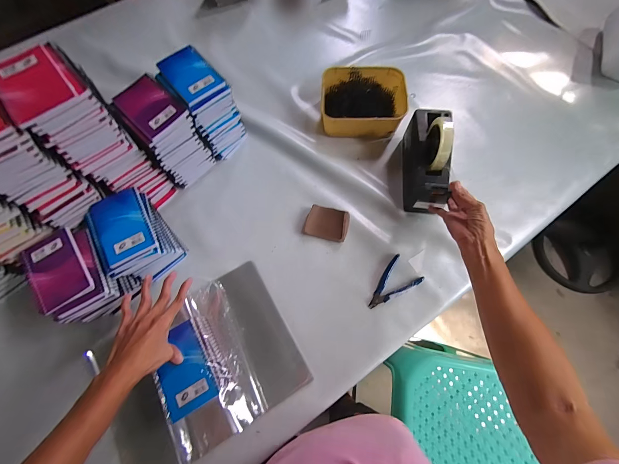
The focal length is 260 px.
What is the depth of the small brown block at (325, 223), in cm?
56.3
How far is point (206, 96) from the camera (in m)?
0.536
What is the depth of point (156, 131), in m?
0.498
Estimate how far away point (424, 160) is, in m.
0.522
